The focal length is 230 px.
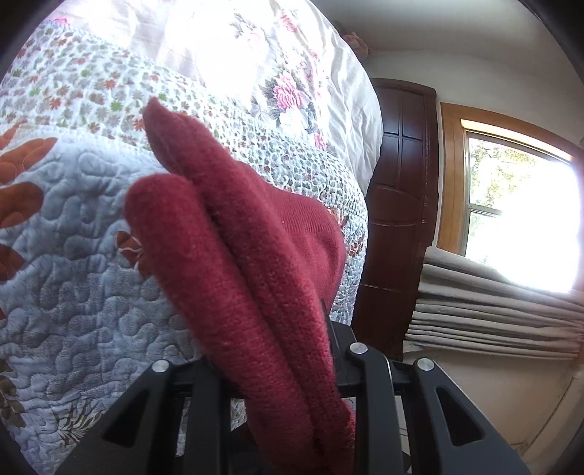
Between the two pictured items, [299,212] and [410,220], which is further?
[410,220]

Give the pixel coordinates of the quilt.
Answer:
[73,256]

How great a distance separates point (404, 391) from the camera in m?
0.064

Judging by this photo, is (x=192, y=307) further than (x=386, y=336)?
No

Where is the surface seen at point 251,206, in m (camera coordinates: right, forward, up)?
(-0.014, 0.077, 0.014)

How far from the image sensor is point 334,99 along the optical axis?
2.375 ft

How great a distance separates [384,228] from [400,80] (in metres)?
1.028

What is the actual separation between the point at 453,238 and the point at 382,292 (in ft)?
1.740

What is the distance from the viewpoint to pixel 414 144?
106.7cm

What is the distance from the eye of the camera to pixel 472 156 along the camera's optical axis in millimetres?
1038

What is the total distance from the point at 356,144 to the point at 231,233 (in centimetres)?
95.6

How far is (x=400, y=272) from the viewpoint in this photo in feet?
3.660

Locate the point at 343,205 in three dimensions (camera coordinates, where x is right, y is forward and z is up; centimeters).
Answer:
(12.6, 53.1, 10.3)

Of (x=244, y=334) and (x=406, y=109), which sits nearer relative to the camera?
(x=244, y=334)

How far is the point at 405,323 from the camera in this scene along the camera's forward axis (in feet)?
3.588

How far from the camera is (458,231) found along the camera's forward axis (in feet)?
3.383

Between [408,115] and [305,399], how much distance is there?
1.497 meters

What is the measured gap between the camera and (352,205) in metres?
0.567
